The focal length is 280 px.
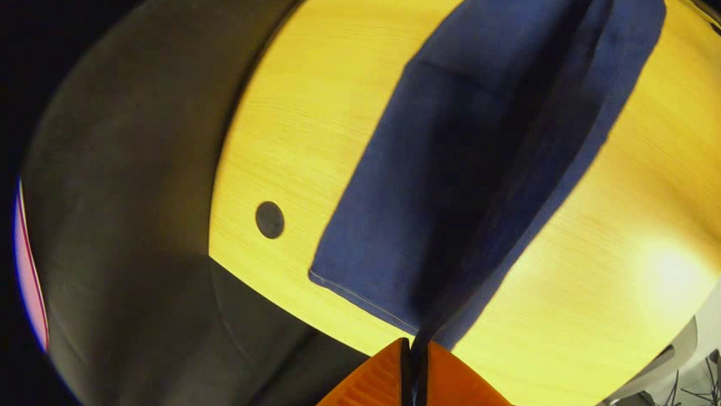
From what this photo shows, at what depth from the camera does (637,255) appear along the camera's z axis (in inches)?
6.81

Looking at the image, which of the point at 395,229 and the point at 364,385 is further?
the point at 395,229

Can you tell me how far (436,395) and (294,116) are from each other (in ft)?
1.14

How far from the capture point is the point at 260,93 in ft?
1.14

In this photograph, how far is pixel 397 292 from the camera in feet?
0.96

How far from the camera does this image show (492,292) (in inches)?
10.01

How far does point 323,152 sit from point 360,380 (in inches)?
10.72

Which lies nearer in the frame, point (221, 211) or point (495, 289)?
point (495, 289)

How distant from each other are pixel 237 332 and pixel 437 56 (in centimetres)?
65.0

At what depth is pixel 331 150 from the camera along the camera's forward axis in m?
0.31

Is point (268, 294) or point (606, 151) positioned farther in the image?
point (268, 294)

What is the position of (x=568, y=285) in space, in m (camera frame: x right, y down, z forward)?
(0.219, 0.094, 0.216)

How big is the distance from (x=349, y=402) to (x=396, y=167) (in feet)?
0.76

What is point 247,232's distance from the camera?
15.49 inches

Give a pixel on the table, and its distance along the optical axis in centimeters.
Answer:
[641, 268], 17.0 centimeters

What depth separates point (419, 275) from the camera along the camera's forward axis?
0.28 metres

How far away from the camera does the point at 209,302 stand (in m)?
0.47

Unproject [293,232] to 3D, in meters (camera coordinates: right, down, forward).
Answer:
(-0.089, 0.041, 0.350)

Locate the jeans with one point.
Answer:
[469, 149]
